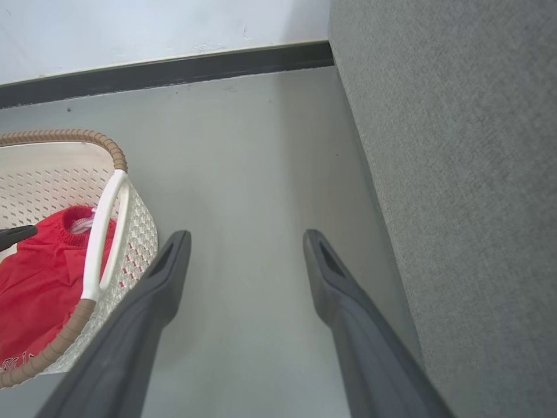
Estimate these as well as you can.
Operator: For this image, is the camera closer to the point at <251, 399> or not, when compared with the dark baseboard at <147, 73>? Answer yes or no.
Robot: yes
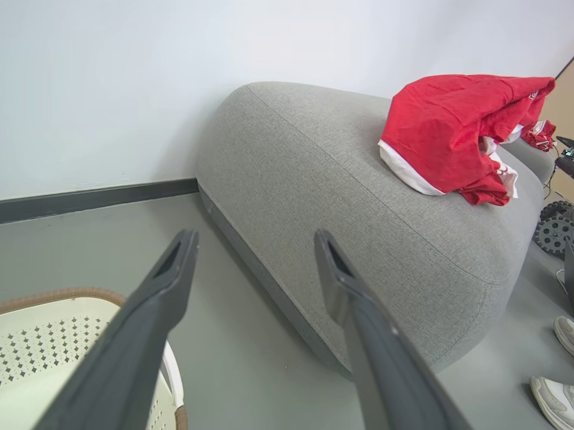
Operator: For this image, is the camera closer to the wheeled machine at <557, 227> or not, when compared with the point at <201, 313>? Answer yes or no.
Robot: no
